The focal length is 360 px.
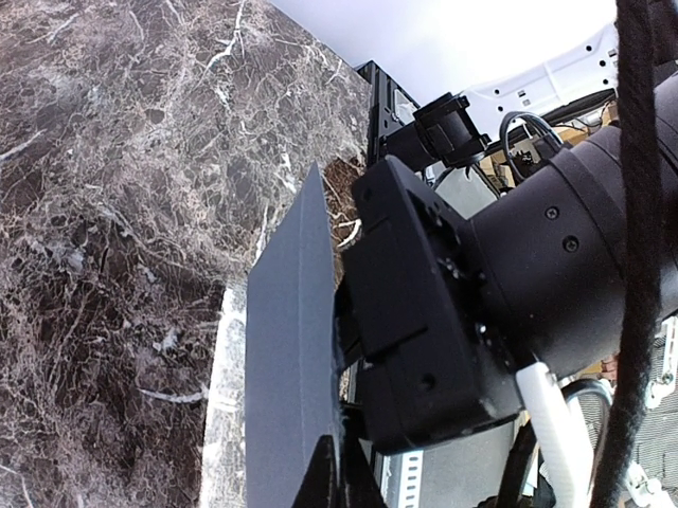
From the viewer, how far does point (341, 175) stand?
401 millimetres

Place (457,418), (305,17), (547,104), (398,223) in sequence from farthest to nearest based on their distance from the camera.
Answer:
1. (305,17)
2. (547,104)
3. (398,223)
4. (457,418)

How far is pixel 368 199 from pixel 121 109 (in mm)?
244

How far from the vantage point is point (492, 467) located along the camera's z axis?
461 millimetres

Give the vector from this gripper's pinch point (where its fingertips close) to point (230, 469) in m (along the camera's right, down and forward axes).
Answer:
(-0.072, 0.094, 0.124)

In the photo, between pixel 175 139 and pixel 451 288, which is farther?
pixel 175 139

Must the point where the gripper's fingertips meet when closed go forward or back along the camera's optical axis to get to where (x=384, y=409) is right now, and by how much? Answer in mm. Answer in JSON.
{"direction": "back", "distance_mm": 23}

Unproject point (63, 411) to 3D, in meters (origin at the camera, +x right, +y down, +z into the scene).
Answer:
(-0.153, 0.089, 0.156)

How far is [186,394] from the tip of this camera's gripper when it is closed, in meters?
0.16

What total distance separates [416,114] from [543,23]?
13.75 inches

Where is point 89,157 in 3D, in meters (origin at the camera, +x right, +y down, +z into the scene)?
(-0.168, -0.069, 0.209)

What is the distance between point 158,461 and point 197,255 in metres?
0.15

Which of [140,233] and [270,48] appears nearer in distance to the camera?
[140,233]

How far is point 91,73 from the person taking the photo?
0.22 meters

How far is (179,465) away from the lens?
0.636 feet

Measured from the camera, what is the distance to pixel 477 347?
0.220 ft

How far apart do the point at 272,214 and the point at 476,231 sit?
0.24 meters

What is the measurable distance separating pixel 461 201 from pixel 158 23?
550 mm

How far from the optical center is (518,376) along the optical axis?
0.253ft

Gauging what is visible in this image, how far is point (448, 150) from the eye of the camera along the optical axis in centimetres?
39.6

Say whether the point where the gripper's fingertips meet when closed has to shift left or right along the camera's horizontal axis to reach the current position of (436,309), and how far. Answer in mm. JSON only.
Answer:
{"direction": "right", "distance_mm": 18}

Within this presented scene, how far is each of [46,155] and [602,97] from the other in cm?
78.3

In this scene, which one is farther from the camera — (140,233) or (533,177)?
(140,233)

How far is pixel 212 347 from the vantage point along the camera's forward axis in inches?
9.41

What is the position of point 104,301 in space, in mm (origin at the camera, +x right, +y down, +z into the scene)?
(-141, 28, 195)

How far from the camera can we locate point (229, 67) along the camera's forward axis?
328 millimetres

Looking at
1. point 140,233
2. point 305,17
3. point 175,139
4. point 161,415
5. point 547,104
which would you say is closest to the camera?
point 161,415
